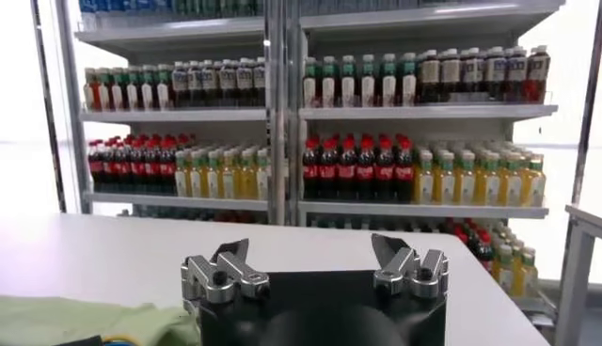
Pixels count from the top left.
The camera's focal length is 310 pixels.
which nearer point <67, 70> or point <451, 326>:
point <451, 326>
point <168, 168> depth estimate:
1.3 metres
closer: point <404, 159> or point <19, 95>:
point <404, 159>
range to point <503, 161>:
1.1 metres
